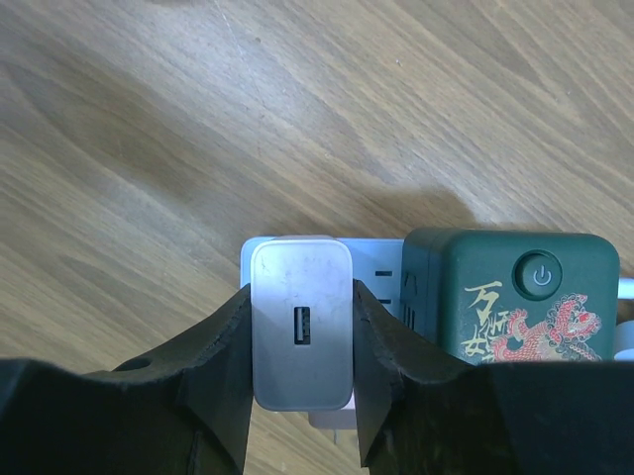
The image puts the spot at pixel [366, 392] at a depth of 0.088m.
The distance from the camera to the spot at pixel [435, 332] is 0.124m.
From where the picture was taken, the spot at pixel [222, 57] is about 0.184m away.
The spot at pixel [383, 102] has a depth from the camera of 0.188m.
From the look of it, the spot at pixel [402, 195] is 0.197m from the camera.
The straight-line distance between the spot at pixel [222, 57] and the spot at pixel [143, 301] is 0.131m.
